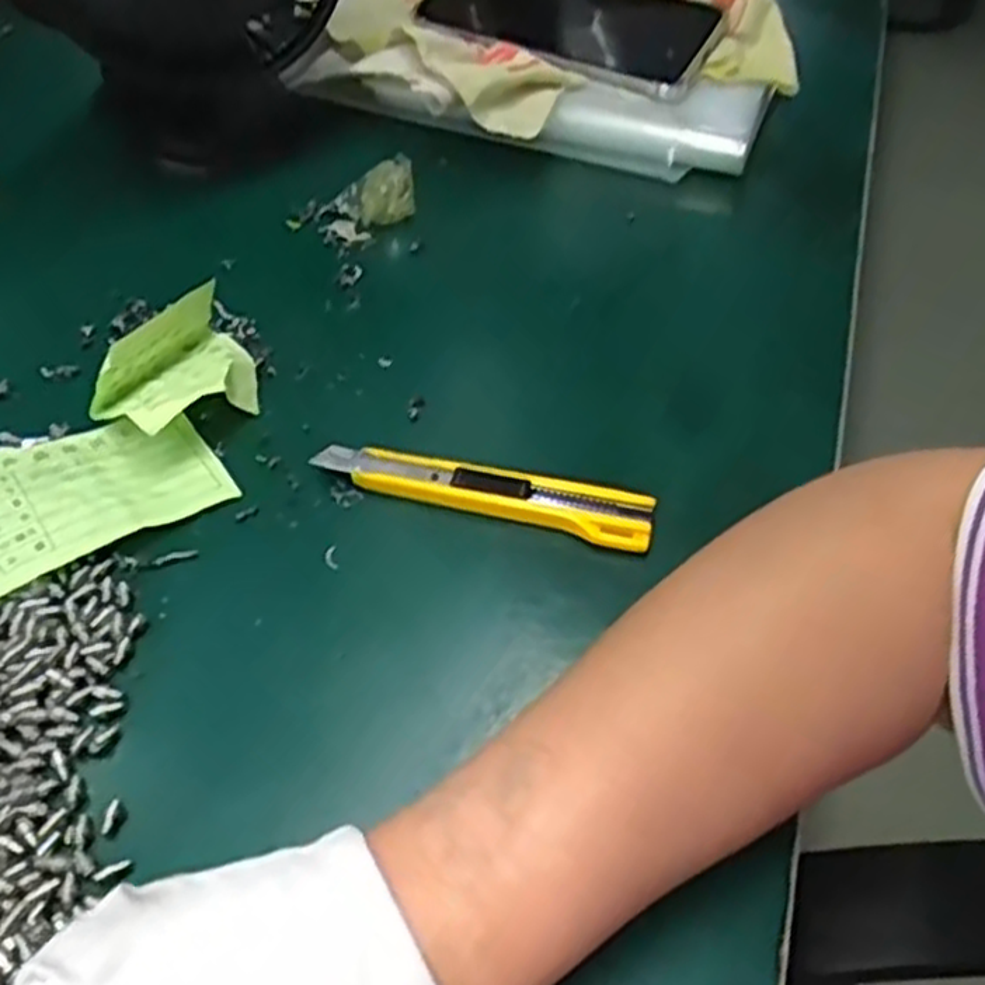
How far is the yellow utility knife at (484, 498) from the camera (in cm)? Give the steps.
Edges: (320, 452), (653, 527)
True size across the view ≈ 12.9 cm
Apparent size = √((653 − 320)² + (527 − 452)²) = 341 px
Focal length ≈ 960 px
Distance from the camera = focal length × true size / apparent size = 960 × 12.9 / 341 = 36.3 cm
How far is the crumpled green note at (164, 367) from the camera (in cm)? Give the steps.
Edges: (89, 409), (259, 409)
True size across the view ≈ 6.8 cm
Apparent size = 259 − 89 = 170 px
Distance from the camera = focal length × true size / apparent size = 960 × 6.8 / 170 = 38.4 cm
